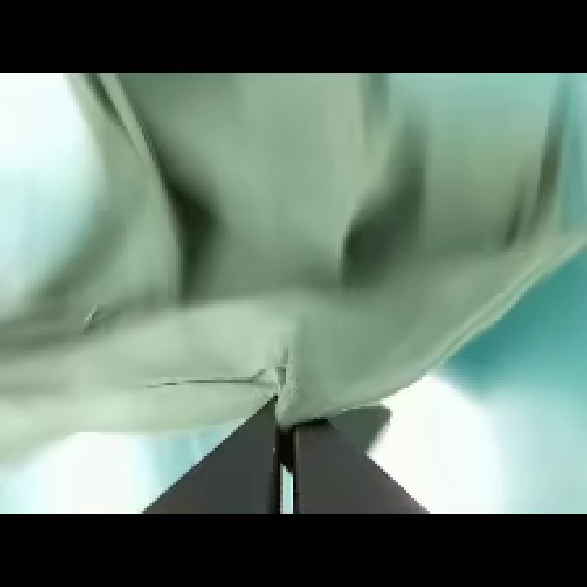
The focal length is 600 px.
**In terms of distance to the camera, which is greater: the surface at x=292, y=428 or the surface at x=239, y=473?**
the surface at x=292, y=428

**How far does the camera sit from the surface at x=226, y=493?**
about 11cm

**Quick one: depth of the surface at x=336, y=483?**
about 12cm

